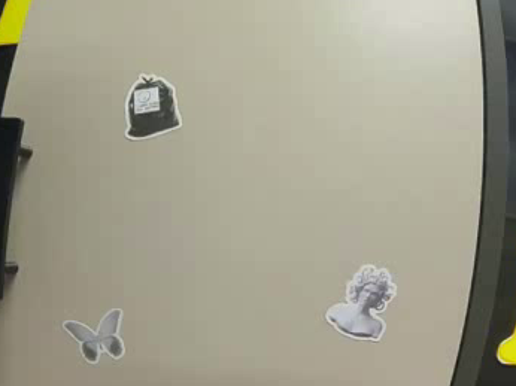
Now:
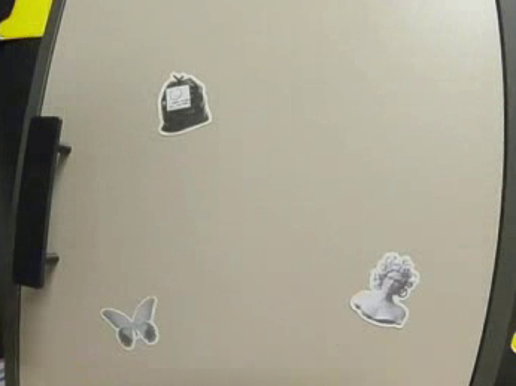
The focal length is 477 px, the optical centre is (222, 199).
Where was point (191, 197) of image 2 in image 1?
[163, 205]
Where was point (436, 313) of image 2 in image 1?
[413, 325]
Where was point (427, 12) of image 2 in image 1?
[407, 17]
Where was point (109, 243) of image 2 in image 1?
[81, 251]
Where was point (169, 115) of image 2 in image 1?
[136, 118]
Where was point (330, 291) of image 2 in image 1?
[304, 303]
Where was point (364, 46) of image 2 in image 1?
[341, 52]
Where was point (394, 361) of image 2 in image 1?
[371, 373]
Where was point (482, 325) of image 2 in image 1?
[460, 336]
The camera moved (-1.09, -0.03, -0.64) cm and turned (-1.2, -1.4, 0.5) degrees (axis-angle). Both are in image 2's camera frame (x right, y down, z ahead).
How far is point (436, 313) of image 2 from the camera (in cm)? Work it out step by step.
Match in image 1: (413, 325)
Lens distortion: too large to triangulate
Depth by eye: about 25.7 cm
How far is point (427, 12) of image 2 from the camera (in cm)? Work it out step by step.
Match in image 1: (407, 17)
Lens distortion: too large to triangulate
Depth by eye: about 26.9 cm
